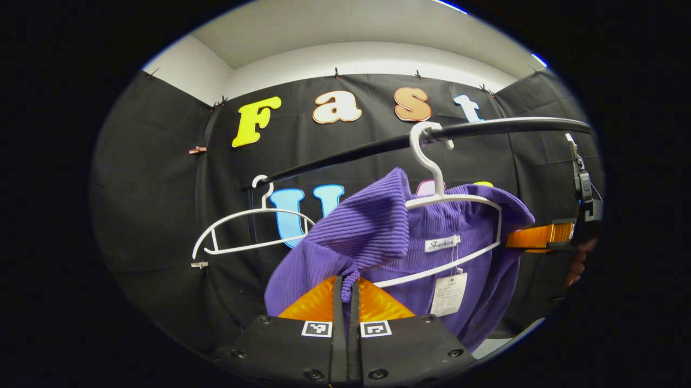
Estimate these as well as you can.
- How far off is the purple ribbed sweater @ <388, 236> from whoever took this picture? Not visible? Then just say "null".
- roughly 12.7 centimetres
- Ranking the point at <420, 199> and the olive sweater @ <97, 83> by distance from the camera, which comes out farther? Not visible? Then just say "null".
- null
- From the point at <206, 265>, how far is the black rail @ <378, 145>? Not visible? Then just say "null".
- roughly 103.8 centimetres
